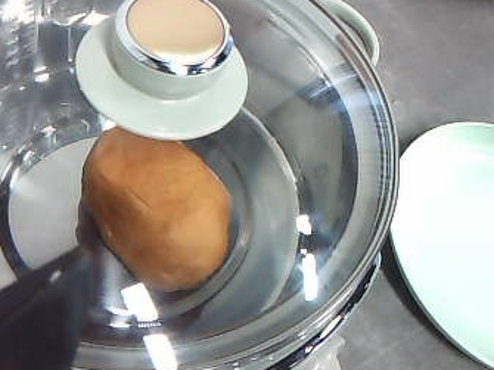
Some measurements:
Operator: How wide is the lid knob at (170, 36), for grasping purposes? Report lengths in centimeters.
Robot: 6.1
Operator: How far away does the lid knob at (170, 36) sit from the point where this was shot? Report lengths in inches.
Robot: 10.5
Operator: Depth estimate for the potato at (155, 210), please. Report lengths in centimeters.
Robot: 32.4
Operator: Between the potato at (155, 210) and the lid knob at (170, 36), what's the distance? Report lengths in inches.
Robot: 3.9
